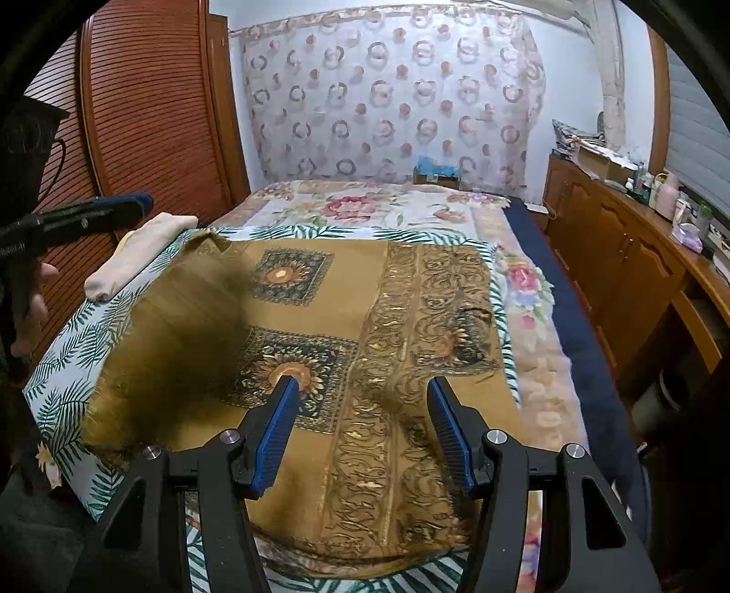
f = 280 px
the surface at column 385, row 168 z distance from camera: 81 in
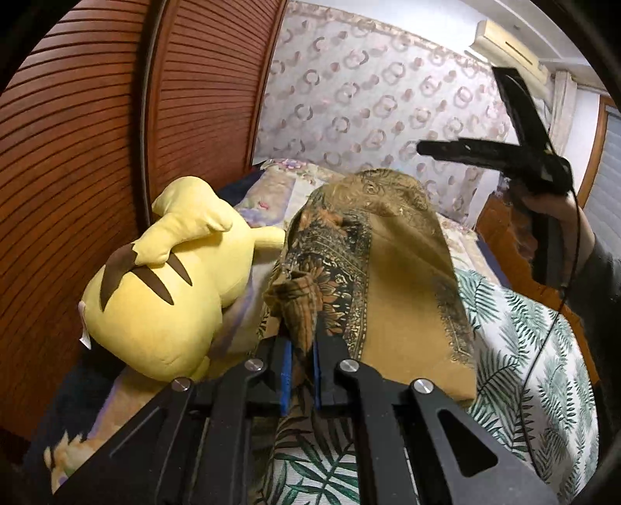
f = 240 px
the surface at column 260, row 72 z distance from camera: 31 in
